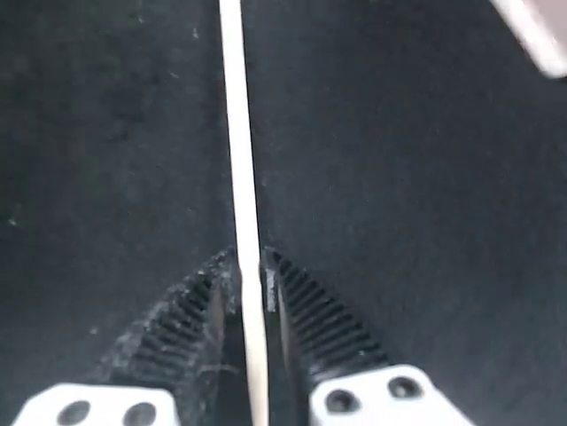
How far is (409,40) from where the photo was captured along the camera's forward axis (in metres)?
0.154

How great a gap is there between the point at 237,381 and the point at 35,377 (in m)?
0.059

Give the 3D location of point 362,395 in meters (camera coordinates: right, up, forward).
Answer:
(0.014, -0.035, 0.078)

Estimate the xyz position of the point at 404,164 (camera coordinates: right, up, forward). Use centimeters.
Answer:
(4.4, 1.9, 15.7)

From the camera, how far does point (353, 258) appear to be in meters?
0.152

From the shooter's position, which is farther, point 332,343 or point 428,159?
point 428,159

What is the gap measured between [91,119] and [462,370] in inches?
6.85

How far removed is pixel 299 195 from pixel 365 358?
67mm

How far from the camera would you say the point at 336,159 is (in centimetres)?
14.6

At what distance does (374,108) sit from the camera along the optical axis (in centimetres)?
15.0

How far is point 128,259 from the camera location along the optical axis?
0.401ft

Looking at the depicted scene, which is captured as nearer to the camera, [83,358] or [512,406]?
[83,358]

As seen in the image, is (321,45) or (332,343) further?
(321,45)

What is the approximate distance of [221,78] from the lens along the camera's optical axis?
12.9 cm

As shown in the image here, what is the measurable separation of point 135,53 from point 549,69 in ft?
0.570

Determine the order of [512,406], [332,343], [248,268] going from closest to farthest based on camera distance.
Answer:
[332,343]
[248,268]
[512,406]

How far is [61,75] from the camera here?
0.113 metres

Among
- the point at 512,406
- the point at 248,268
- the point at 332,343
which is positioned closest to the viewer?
the point at 332,343

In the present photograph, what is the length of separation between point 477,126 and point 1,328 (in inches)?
7.17

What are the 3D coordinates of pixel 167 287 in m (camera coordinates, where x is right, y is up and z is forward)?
(-0.039, -0.023, 0.127)

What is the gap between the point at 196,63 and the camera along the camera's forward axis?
0.414 feet

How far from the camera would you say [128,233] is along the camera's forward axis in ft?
0.400

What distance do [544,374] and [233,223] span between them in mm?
170
